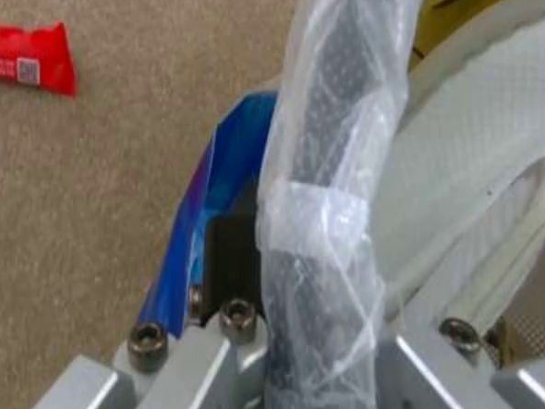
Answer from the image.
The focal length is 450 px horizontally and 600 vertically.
(1) Guess how far the white slipper seen at <514, 112> is from the lens. I need it in m. Tell me briefly.
Solution: 0.160 m.
(2) Distance from the white slipper seen at <514, 112> to the surface at <543, 19> in m? Tell me briefly.
Solution: Somewhere around 0.023 m.
(3) Can you tell how far the surface at <63, 152> is from the camera in m? Tell me briefly.
Solution: Depth: 0.401 m.
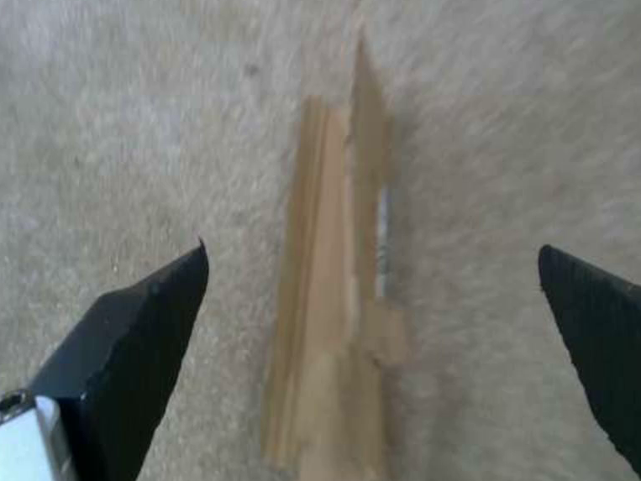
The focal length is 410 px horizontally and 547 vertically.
(4) Guess how far the strip seen at <333, 354> is from the lens. I need it in m. Tell me briefly.
Solution: 0.228 m.
(5) Distance from the strip seen at <333, 354> to the surface at <332, 95> in m? Tell me briefly.
Solution: Somewhere around 0.167 m.
(6) Can you tell how far the surface at <552, 107> is from the camera in m? Tell me briefly.
Solution: Depth: 0.285 m.
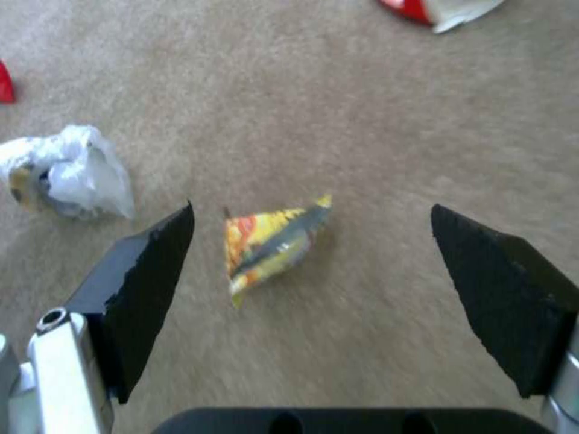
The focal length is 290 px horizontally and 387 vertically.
(7) Guess how far the surface at <496, 260> is from the lens. I need it in m. Tell me briefly.
Solution: 0.088 m.
(8) Distance from the small crumpled yellow wrapper seen at <272, 242> to the scrunched white plastic scrap seen at <69, 172> in m? Tell me briefly.
Solution: Somewhere around 0.213 m.
(9) Can you tell how far the surface at <436, 268> is from the camera in m? Tell me briefly.
Solution: Depth: 0.238 m.
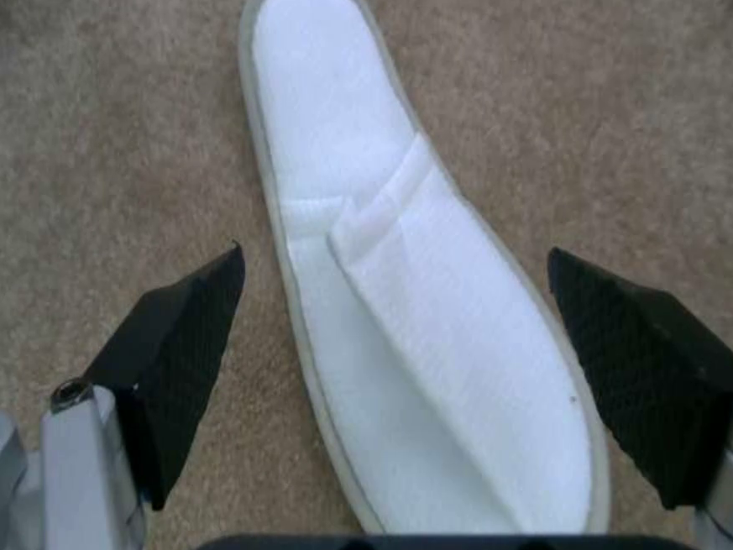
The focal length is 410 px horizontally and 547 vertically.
(10) Guess how far the slipper seen at <395, 328> is from the lens. I need it in m. Tell me briefly.
Solution: 0.164 m.
(11) Distance from the surface at <164, 93> to the surface at <422, 275> in m? Tell me briefly.
Solution: Somewhere around 0.170 m.
(12) Can you tell how far the surface at <422, 275> is from the camera in m? Tell me briefly.
Solution: Depth: 0.173 m.
